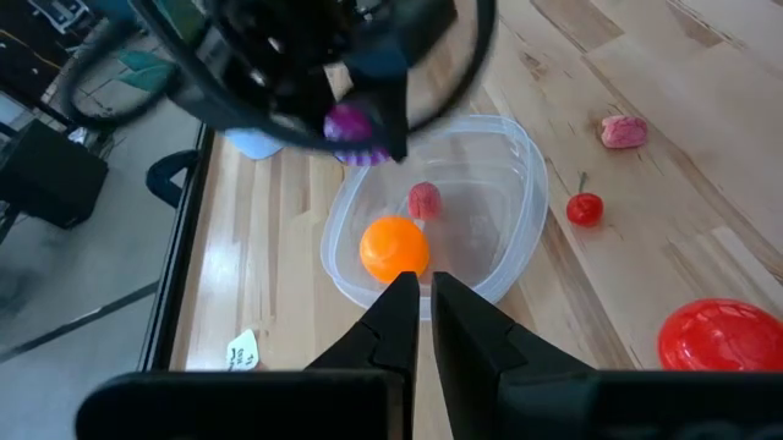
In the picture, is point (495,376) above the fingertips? No.
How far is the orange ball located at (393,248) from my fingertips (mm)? 186 millimeters.
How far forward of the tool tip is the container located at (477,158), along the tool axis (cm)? 25.9 centimeters.
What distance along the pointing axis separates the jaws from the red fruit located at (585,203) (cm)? 16.5 centimeters.
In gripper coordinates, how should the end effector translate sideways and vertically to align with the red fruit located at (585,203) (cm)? Right 12.1 centimeters / down 2.4 centimeters.
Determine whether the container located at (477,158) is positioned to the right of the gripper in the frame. Yes.
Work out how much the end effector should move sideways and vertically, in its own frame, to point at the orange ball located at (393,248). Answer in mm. Left 12 millimeters / down 63 millimeters.
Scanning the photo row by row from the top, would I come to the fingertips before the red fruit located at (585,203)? No.
